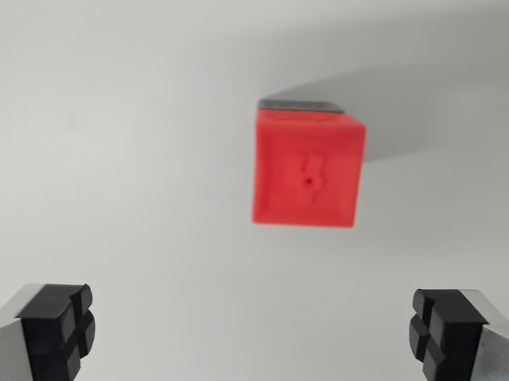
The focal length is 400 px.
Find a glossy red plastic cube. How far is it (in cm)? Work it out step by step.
Location: (310, 150)
Opposite edges: (256, 161), (360, 166)
Size in the image = sqrt((360 - 256)^2 + (166 - 161)^2) = 104 px
Physical size ≈ 5.2 cm
Distance from the camera = focal length * physical size / size in the image = 400 * 5.2 / 104 = 20.0 cm
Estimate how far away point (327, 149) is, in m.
0.201
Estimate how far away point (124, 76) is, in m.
0.293
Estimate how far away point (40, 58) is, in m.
0.290
